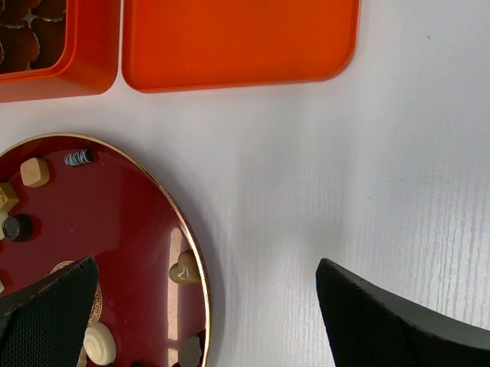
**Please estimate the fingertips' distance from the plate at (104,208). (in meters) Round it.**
0.20 m

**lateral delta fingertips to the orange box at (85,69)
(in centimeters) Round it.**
10 cm to the left

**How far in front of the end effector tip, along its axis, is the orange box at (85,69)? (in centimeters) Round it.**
20 cm

